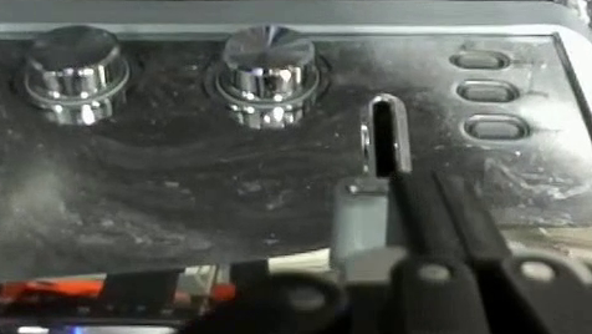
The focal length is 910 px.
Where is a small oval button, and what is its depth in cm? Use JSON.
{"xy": [495, 128], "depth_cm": 25.6}
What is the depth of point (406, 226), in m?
0.15
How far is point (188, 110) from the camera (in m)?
0.26
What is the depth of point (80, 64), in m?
0.26
